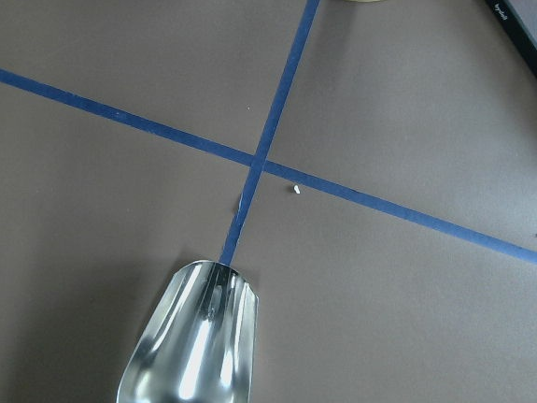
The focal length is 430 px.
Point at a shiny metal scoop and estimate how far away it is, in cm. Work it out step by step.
Pixel: (195, 347)
Edge pixels: (144, 330), (254, 338)
Size in the image = sqrt((254 - 144)^2 + (338 - 330)^2) = 110 px
True size: about 8.7 cm
Distance from the camera = focal length * true size / size in the image = 430 * 8.7 / 110 = 34.0 cm
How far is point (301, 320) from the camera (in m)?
0.36
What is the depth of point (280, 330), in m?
0.36
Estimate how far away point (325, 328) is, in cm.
36.4
